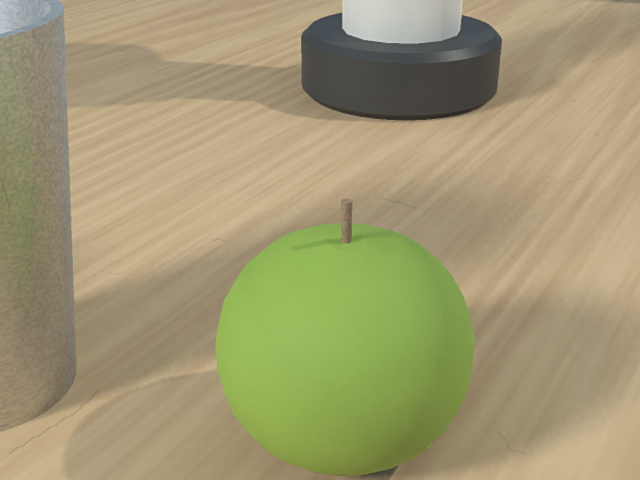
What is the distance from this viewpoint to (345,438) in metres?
0.180

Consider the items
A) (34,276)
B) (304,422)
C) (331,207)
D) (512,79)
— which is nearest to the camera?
(304,422)

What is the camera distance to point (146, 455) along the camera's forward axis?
8.42 inches

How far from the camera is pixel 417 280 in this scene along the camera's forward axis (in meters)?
0.187

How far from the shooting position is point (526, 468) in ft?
0.687

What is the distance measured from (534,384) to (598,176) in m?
0.161

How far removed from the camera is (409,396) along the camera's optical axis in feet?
0.588

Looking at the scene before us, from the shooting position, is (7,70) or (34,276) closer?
(7,70)

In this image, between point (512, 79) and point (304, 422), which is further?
point (512, 79)

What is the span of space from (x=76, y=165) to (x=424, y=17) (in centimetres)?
18.8

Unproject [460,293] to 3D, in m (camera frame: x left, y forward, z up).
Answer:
(-0.033, 0.201, -0.013)

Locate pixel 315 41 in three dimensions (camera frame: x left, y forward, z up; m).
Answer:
(0.002, 0.447, 0.104)

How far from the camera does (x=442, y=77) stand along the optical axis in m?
0.425

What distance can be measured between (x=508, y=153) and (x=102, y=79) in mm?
247

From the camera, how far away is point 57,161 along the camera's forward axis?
0.205 meters

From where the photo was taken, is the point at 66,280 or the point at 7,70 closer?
the point at 7,70

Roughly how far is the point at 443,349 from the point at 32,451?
0.357 feet

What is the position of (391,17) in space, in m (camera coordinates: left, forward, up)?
(-0.036, 0.432, 0.113)

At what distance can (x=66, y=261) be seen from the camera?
0.221 metres

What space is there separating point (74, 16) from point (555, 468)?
1.809ft

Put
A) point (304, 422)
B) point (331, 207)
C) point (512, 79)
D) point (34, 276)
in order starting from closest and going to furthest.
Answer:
point (304, 422) < point (34, 276) < point (331, 207) < point (512, 79)

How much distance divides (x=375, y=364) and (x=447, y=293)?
0.087 feet

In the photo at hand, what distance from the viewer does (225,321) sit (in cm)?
19.4
